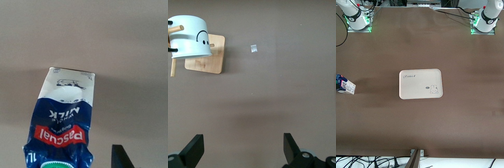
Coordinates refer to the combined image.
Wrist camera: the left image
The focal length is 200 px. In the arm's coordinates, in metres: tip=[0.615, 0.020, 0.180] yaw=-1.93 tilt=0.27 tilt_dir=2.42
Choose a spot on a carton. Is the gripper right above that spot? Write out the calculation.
Carton: at (63, 128)
Going straight down, the gripper lands at: (60, 118)
Offset right in the image ≈ 0.005 m
Offset up in the image ≈ -0.001 m
Image right, in the arm's axes = (cos(yaw), sin(yaw)) = (cos(-1.93), sin(-1.93)) = (-0.352, -0.936)
Image up, in the arm's axes = (-sin(yaw), cos(yaw)) = (0.936, -0.352)
Move = offset right × image right + offset up × image up = 0.005 × (-0.352, -0.936) + (-0.001) × (0.936, -0.352) = (-0.003, -0.004) m
Target = tip + move = (0.615, 0.020) + (-0.003, -0.004) = (0.612, 0.016) m
Length of the move = √((-0.003)² + (-0.004)²) = 0.005 m
Lined up (within 0.02 m)? 0.005 < 0.02, so yes
